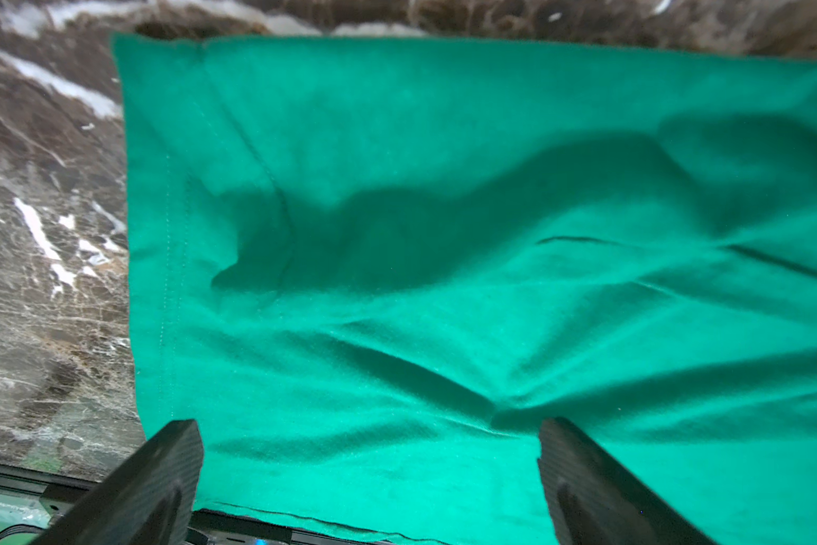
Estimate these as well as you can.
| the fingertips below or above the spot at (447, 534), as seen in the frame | above |
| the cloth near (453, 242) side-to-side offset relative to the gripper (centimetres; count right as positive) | 2.4 |
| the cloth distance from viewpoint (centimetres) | 10.1 |
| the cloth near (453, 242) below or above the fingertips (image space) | above |
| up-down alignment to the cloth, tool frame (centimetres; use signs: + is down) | -4.1 |
